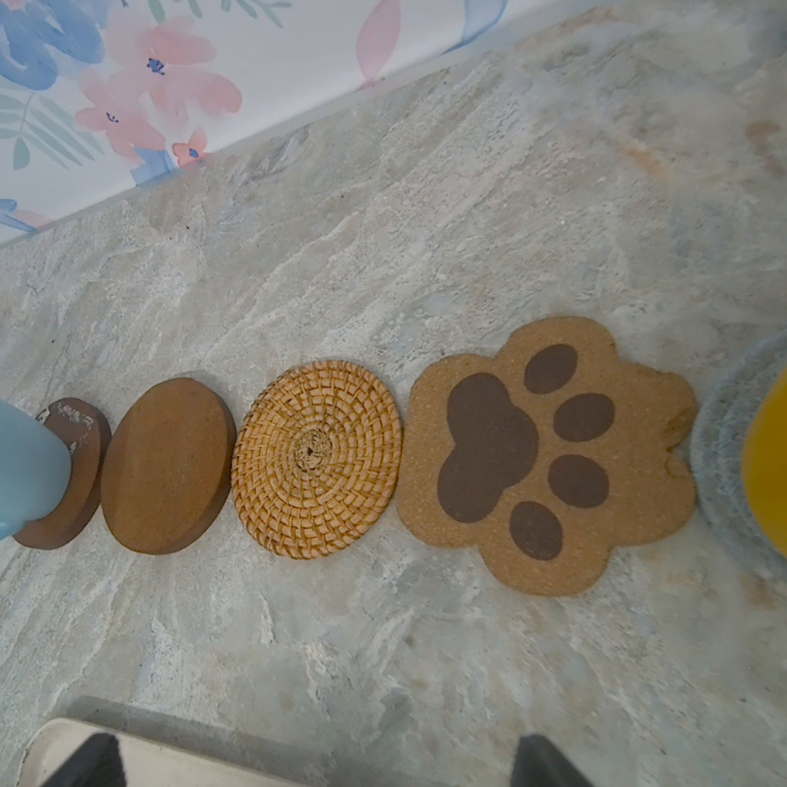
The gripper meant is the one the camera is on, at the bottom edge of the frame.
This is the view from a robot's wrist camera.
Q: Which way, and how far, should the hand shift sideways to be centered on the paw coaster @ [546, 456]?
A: 10.3 centimetres to the right.
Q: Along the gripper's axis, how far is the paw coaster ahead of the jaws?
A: ~14.1 centimetres.
